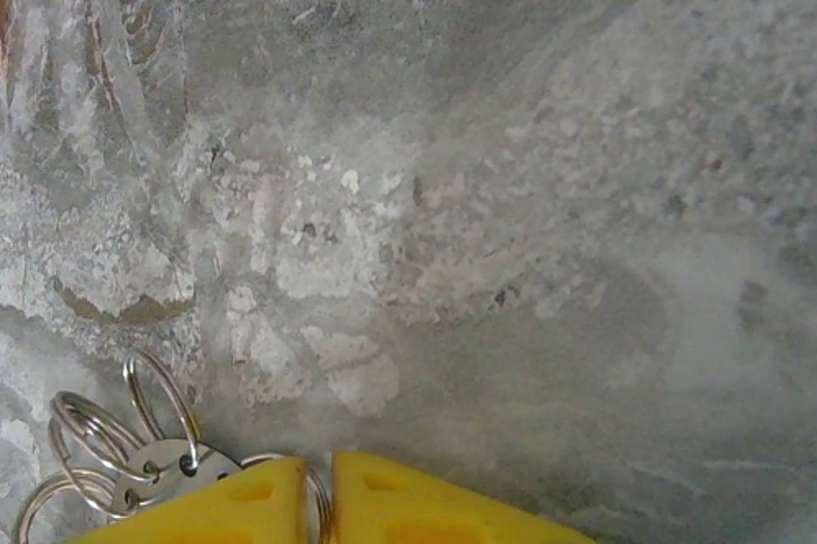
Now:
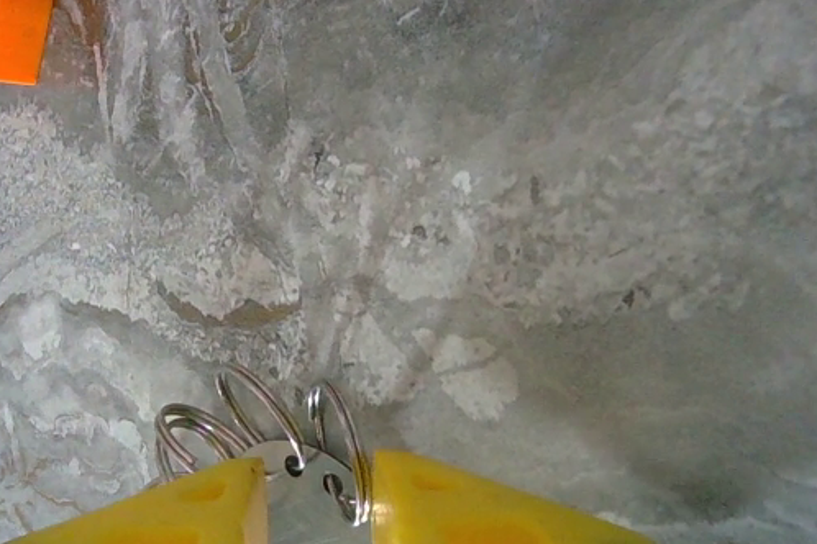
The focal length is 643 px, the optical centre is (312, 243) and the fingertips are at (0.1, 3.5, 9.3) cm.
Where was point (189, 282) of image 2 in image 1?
[85, 278]
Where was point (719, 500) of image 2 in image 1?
[576, 491]
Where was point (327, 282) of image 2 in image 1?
[220, 279]
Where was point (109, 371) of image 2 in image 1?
[2, 369]
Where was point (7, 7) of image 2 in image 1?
out of view
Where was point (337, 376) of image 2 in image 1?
[228, 374]
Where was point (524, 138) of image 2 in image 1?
[408, 140]
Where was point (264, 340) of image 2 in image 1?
[159, 337]
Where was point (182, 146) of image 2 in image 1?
[82, 138]
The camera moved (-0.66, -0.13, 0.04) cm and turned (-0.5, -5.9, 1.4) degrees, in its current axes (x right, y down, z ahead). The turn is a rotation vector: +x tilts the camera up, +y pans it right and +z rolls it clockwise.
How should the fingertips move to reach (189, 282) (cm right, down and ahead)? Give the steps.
In image 1: (85, 278)
Lens distortion: small
Corrected for the turn = (85, 278) rotated by (0.5, 5.9, -1.4) degrees = (158, 276)
Shift in x = 158 - 189 = -31 px
Pixels from centre = 158 - 312 = -154 px
Depth = (focal length * move right - pixels from centre * move ahead) / shift = (643 * (-0.66) - (-154) * 0.04) / (-31) = (-424.38 - (-6.16)) / (-31) = -418.22 / (-31) = 13.5 cm
Right of the camera = (x - centre x) * depth / focal length = (189 - 312) * 13.5 / 643 = -2.6 cm
Down from the camera = (y - centre y) * depth / focal length = (282 - 243) * 13.5 / 643 = 0.8 cm
From the fingertips = (right, down, depth) - fingertips = (-2.6, 0.8, 13.5) - (0.1, 3.5, 9.3) = (-2.7, -2.7, 4.2) cm
Between the fingers? no
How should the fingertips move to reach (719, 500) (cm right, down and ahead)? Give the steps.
In image 1: (576, 491)
Lens distortion: small
Corrected for the turn = (576, 491) rotated by (0.5, 5.9, -1.4) degrees = (662, 489)
Shift in x = 662 - 719 = -57 px
Pixels from centre = 662 - 312 = 350 px
Depth = (focal length * move right - pixels from centre * move ahead) / shift = (643 * (-0.66) - 350 * 0.04) / (-57) = (-424.38 - 14) / (-57) = -438.38 / (-57) = 7.7 cm
Right of the camera = (x - centre x) * depth / focal length = (719 - 312) * 7.7 / 643 = 4.9 cm
Down from the camera = (y - centre y) * depth / focal length = (500 - 243) * 7.7 / 643 = 3.1 cm
From the fingertips = (right, down, depth) - fingertips = (4.9, 3.1, 7.7) - (0.1, 3.5, 9.3) = (4.8, -0.4, -1.6) cm
Between the fingers? maybe
